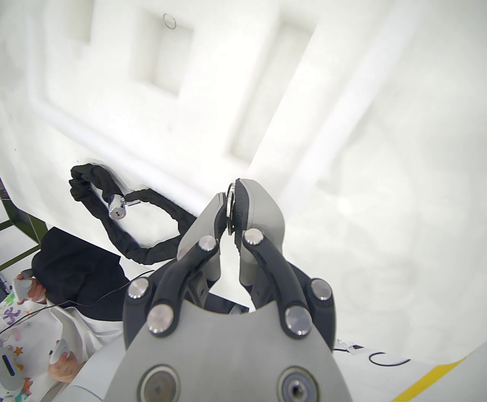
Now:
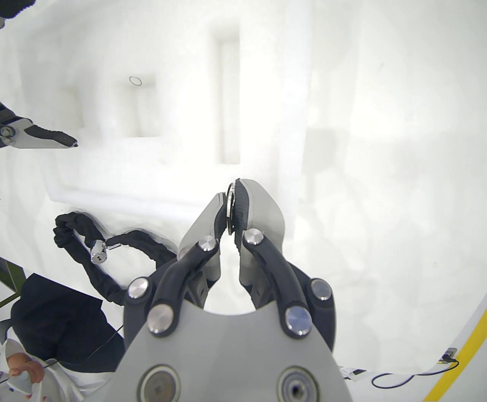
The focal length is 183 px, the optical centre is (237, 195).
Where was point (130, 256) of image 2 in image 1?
[150, 214]
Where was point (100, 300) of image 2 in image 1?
[118, 256]
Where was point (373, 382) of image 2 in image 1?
[371, 358]
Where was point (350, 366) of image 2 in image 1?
[372, 348]
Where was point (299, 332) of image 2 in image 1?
on the gripper
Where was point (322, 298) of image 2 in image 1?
on the gripper
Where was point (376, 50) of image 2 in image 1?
out of view
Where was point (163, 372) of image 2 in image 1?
on the gripper
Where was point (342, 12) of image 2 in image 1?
out of view
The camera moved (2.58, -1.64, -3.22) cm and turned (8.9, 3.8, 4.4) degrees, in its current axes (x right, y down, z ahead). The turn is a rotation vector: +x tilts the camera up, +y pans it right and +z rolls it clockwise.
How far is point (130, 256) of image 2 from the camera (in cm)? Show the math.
In image 1: (150, 214)
Lens distortion: small
Without the rotation = (150, 214) rotated by (-8.9, -3.8, -4.4) degrees = (134, 252)
Parallax in x = 134 - 130 = 4 px, too small to triangulate
Estimated depth ≈ 28.4 cm
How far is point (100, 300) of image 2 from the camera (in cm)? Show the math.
In image 1: (118, 256)
Lens distortion: too large to triangulate
Estimated depth ≈ 60.0 cm
